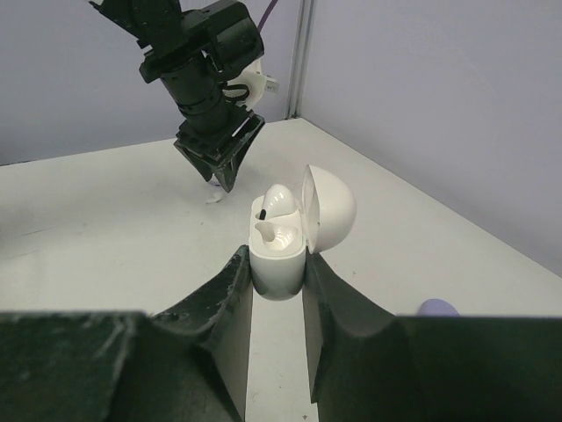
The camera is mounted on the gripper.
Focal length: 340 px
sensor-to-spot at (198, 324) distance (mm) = 69
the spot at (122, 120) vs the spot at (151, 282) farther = spot at (122, 120)
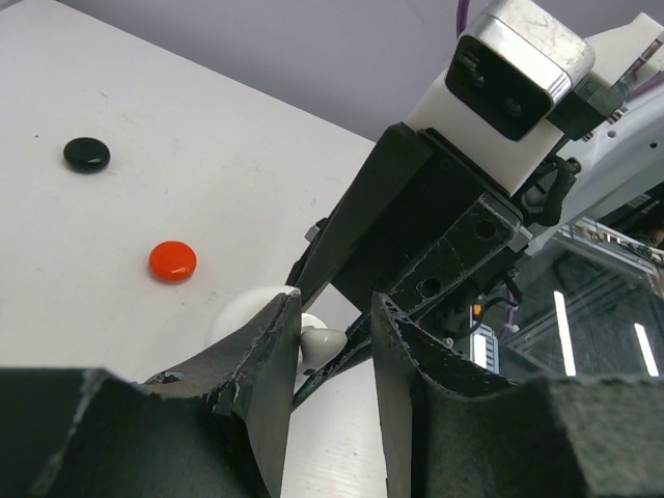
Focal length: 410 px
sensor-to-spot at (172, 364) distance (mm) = 394
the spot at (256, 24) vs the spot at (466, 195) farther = spot at (256, 24)
